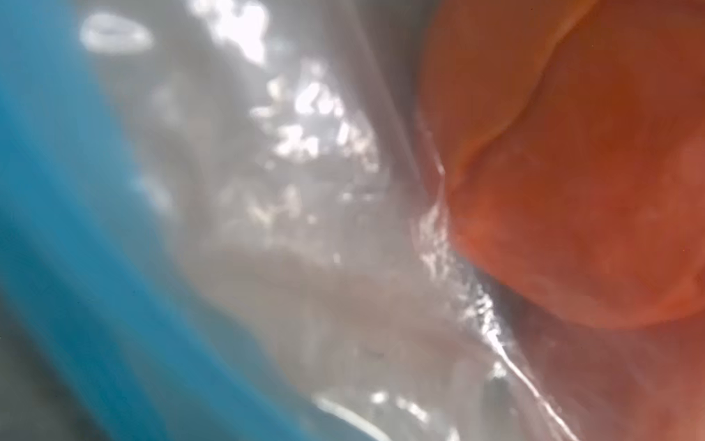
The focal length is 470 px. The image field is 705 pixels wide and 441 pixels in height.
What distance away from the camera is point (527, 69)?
58 millimetres

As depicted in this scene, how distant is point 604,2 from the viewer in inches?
2.15

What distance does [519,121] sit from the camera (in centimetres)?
5.9

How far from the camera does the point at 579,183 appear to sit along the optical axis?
5.6cm

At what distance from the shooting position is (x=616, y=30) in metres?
0.054

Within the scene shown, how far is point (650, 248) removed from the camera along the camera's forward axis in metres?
0.054

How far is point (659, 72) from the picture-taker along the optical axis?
52 mm

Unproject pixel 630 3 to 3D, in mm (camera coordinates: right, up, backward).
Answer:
(33, 24, -54)

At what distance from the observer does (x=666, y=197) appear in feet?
0.170

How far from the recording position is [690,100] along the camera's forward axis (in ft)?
0.165

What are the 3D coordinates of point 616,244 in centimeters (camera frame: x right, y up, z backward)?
(3.3, -0.3, -5.5)

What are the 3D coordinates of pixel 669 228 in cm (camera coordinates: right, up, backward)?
(3.8, -0.1, -5.3)
